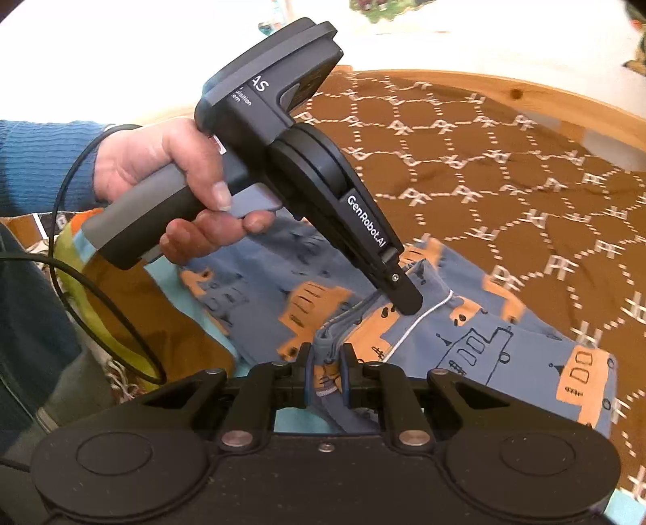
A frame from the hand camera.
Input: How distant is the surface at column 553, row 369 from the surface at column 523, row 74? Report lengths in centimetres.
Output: 52.7
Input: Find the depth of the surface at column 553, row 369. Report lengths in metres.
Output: 0.174
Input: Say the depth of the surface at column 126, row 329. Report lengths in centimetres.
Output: 22.6
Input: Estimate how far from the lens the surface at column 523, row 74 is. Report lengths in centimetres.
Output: 37.4
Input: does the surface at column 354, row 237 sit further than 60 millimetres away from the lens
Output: Yes
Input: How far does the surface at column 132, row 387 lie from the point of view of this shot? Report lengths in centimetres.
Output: 21.5
